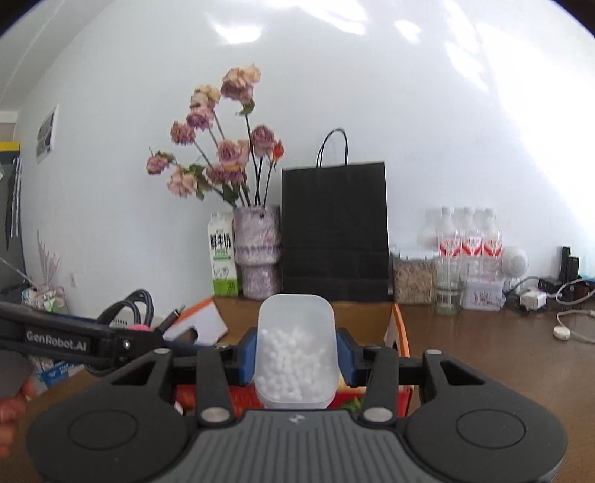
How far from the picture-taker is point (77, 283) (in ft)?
3.920

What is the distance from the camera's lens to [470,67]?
0.504 metres

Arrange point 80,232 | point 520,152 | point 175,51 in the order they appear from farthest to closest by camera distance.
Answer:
point 80,232 → point 175,51 → point 520,152

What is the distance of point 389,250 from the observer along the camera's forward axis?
1.996 ft

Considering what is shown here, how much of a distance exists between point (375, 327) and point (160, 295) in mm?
851

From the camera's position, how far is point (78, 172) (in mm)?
1040

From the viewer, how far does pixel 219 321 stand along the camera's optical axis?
49.1 centimetres

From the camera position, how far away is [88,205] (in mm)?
1042

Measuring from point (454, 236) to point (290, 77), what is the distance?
63.1 centimetres

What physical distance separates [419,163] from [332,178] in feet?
0.787

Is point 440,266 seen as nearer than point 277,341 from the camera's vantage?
No

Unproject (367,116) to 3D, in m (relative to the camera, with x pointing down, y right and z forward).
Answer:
(-0.401, 0.183, 0.636)

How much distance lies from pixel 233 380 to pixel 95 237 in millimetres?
1363

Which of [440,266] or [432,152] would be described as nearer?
[440,266]

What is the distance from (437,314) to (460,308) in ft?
0.209

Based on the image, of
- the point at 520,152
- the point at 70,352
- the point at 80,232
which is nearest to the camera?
the point at 70,352

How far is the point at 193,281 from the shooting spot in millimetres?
906

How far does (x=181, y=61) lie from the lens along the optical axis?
754 millimetres

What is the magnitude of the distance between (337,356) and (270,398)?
35 mm

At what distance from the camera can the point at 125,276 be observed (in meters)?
1.027

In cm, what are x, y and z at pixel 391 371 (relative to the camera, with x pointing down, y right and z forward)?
(3.2, 2.9, 7.7)

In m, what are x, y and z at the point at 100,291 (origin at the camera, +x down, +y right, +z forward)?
(0.114, -0.981, 1.120)

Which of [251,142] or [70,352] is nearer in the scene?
[70,352]
